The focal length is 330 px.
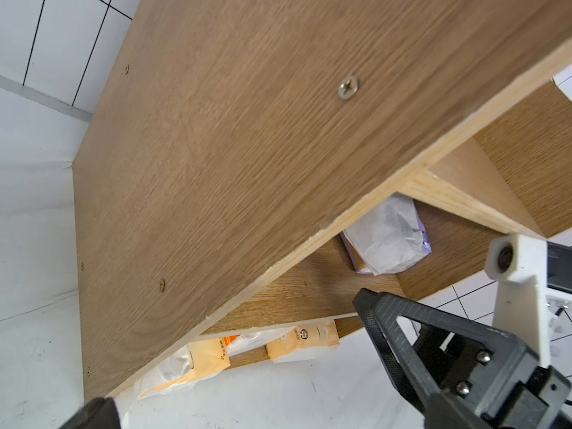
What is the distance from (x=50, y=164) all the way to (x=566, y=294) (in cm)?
47.2

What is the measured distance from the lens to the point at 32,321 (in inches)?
10.58

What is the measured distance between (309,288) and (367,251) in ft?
0.215

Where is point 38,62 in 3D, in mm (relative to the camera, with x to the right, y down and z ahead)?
(-310, -177, 385)

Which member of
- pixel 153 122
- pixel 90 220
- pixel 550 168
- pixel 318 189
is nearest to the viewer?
pixel 318 189

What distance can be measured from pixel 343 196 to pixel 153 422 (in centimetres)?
30.1

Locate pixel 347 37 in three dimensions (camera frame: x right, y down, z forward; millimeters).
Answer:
(22, -62, 127)

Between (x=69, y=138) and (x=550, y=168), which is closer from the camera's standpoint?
(x=550, y=168)

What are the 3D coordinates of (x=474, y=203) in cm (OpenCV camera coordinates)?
(8.6, -0.5, 15.8)

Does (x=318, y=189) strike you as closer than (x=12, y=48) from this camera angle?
Yes

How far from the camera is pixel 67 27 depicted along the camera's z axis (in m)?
0.369

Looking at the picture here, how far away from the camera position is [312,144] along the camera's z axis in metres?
0.130

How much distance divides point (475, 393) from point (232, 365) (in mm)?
276

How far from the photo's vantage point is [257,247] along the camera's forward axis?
0.467 feet

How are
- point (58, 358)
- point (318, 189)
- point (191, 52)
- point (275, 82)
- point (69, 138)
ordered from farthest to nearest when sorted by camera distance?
point (69, 138) → point (58, 358) → point (191, 52) → point (275, 82) → point (318, 189)

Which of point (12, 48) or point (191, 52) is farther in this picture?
point (12, 48)

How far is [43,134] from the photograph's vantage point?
1.210 feet

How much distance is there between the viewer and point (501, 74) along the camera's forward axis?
90 millimetres

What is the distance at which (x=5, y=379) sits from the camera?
0.779 ft

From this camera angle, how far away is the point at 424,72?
10.4 centimetres

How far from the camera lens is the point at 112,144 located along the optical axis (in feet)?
0.951

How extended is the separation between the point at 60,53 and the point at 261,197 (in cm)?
40.3

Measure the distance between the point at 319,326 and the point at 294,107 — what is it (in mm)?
339
